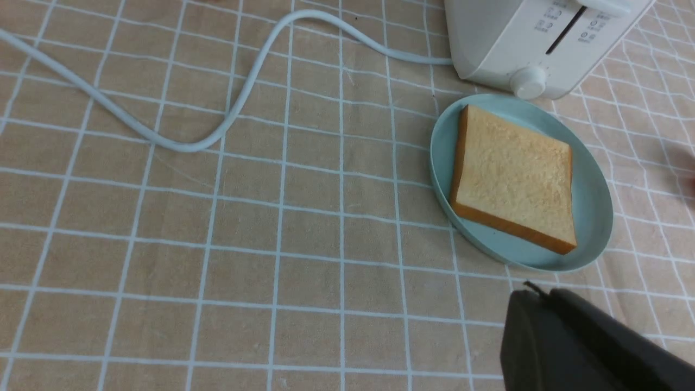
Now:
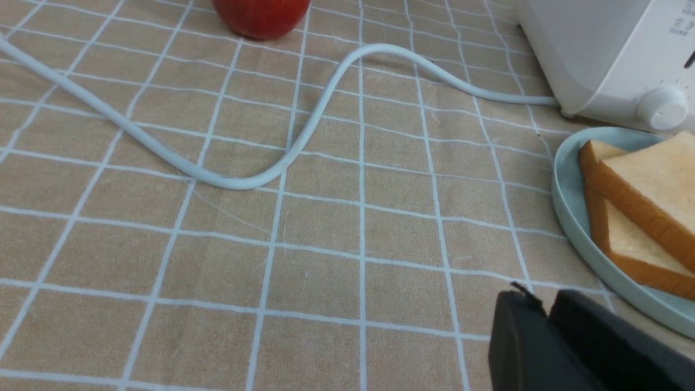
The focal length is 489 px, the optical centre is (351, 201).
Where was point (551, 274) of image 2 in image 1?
[416, 216]
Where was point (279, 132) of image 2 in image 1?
[219, 96]
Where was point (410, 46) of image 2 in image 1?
[338, 4]
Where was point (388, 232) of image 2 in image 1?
[302, 184]
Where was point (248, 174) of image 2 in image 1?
[195, 138]
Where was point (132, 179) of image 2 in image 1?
[106, 144]
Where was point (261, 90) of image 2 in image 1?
[205, 54]
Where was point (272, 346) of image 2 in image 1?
[215, 270]
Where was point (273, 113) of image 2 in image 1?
[215, 77]
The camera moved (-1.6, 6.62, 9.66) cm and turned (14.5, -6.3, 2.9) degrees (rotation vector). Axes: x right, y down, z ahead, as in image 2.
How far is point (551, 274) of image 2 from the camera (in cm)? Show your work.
In image 1: (416, 216)
Lens distortion: small
Without the rotation = (416, 216) rotated by (-14.5, 6.3, -2.9) degrees = (480, 340)
Shift in x = 480 - 551 = -71 px
Pixels from centre = 480 - 351 = 129 px
Depth = (focal length * move right - pixels from centre * move ahead) / shift = (489 * (-1.6) - 129 * 9.66) / (-71) = (-782.4 - 1246.14) / (-71) = -2028.54 / (-71) = 28.6 cm
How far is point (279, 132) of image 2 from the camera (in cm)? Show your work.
In image 1: (219, 96)
Lens distortion: small
Without the rotation = (219, 96) rotated by (-14.5, 6.3, -2.9) degrees = (276, 228)
Shift in y = 228 - 132 = 96 px
Pixels from centre = 228 - 201 = 27 px
Depth = (focal length * move down - pixels from centre * move ahead) / shift = (489 * 6.62 - 27 * 9.66) / 96 = (3237.18 - 260.82) / 96 = 2976.36 / 96 = 31.0 cm
